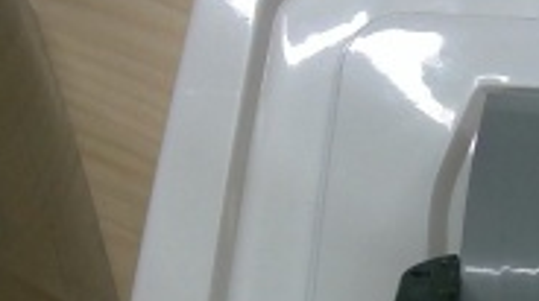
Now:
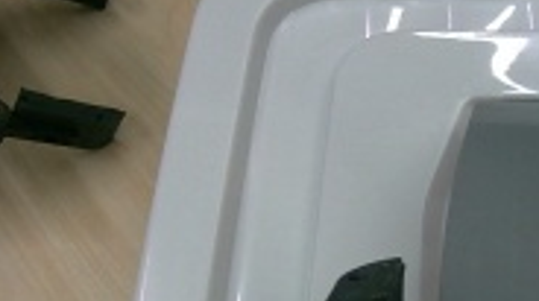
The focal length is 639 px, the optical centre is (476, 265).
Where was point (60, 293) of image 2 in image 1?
out of view
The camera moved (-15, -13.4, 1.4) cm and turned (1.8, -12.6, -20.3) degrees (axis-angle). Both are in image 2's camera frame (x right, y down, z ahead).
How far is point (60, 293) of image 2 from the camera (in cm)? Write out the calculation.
Match in image 1: out of view, so can't triangulate
Estimated depth ≈ 27.1 cm
